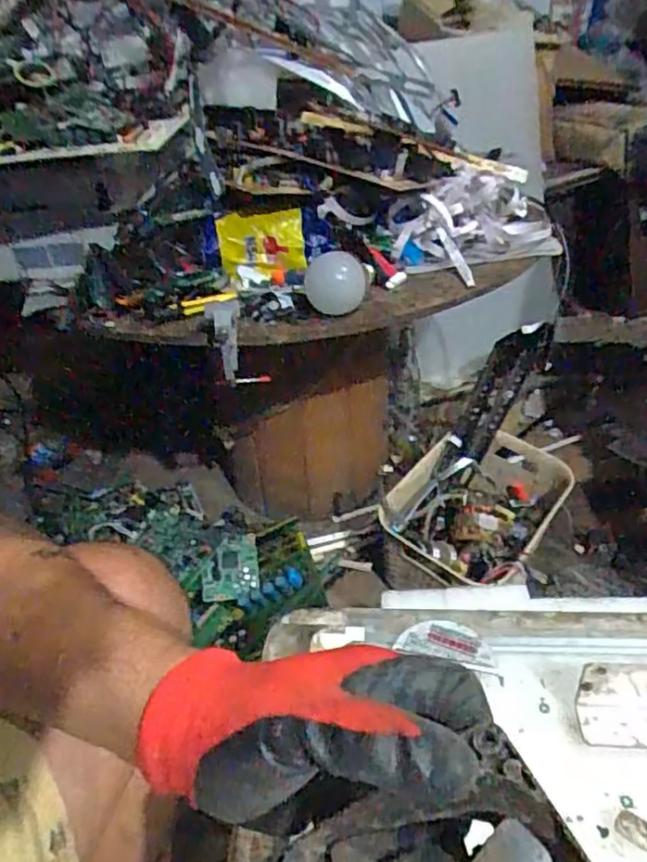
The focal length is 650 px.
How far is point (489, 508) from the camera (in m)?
0.902
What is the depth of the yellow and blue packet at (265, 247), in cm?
75.1
